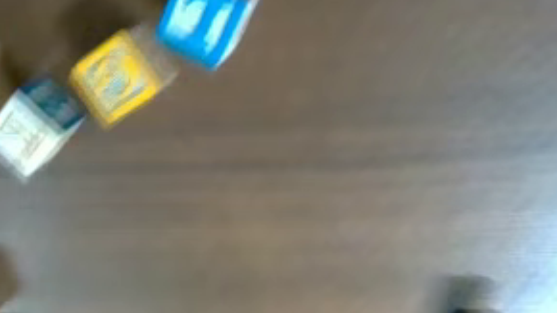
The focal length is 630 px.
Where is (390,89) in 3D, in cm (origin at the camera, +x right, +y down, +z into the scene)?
(4.9, -3.0, 28.6)

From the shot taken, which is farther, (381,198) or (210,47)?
(381,198)

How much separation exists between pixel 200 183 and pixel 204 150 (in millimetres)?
18

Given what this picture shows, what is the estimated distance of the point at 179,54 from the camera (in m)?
0.292

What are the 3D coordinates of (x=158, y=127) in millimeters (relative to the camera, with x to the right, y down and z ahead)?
(-60, -14, 307)

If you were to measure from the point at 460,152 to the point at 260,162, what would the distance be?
91 mm

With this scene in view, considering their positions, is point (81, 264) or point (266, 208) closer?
point (266, 208)

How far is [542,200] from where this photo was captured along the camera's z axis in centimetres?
29.6

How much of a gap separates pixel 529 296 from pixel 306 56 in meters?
0.154

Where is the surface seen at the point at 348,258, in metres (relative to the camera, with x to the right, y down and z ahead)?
(0.033, 0.050, 0.318)

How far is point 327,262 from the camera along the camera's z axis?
1.052ft

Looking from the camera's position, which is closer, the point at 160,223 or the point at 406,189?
the point at 406,189

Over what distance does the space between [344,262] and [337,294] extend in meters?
0.019

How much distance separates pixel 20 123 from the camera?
28.2cm

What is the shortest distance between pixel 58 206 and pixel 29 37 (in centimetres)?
9.3

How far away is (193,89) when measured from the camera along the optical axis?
11.70 inches

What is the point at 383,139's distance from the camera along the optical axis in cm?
29.5

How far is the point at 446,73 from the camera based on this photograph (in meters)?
0.280

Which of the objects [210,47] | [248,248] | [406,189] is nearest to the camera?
[210,47]

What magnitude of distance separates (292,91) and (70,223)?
14.5cm

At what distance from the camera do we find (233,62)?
0.951ft

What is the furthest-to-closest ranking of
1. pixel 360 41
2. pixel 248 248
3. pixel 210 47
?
pixel 248 248
pixel 360 41
pixel 210 47

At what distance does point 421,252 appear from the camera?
12.29 inches
